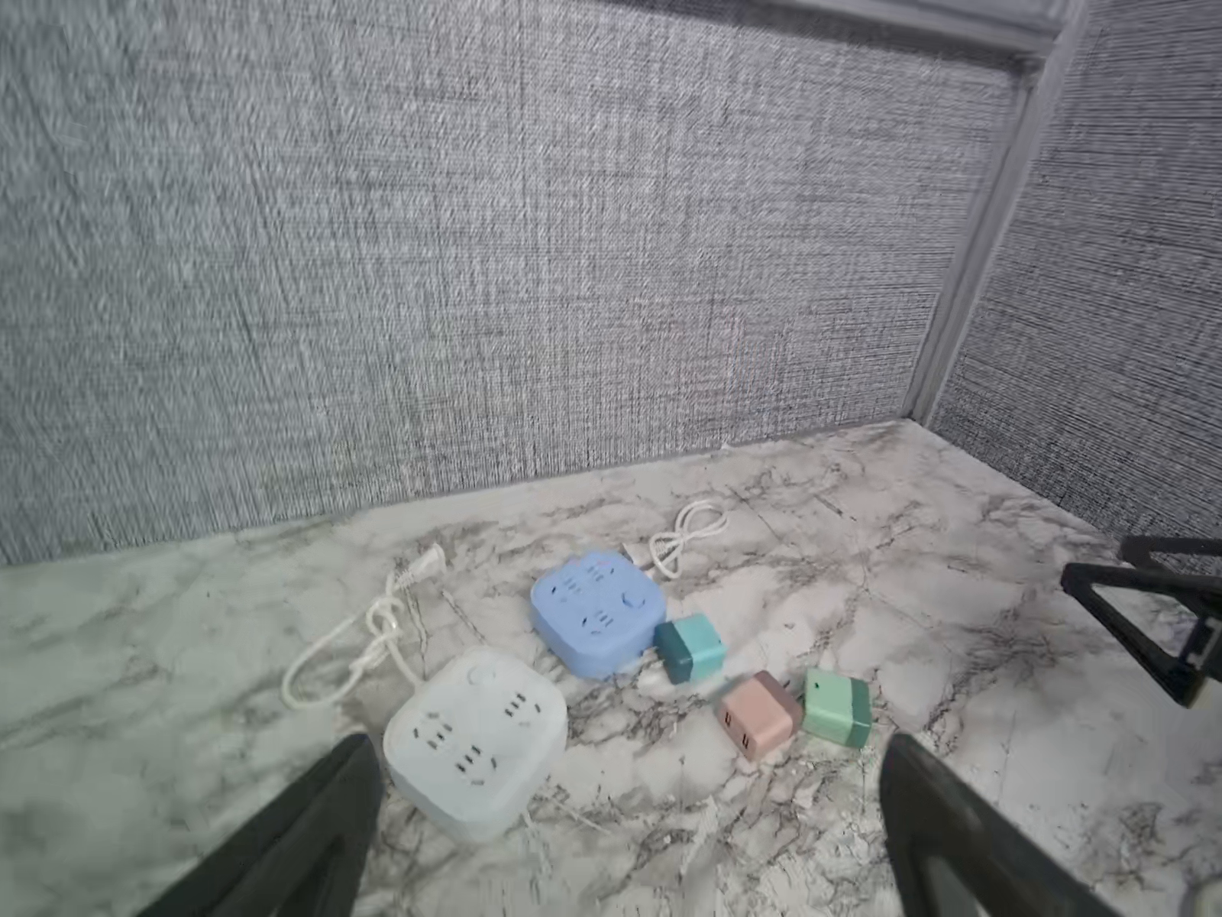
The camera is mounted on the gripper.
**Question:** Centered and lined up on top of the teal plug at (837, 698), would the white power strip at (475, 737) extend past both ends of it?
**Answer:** yes

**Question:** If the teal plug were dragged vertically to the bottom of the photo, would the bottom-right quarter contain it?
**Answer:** yes

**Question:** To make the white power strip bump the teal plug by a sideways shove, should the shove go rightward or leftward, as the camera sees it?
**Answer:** rightward

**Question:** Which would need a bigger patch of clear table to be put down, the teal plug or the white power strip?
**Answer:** the white power strip

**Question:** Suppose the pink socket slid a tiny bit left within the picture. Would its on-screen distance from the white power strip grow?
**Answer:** no

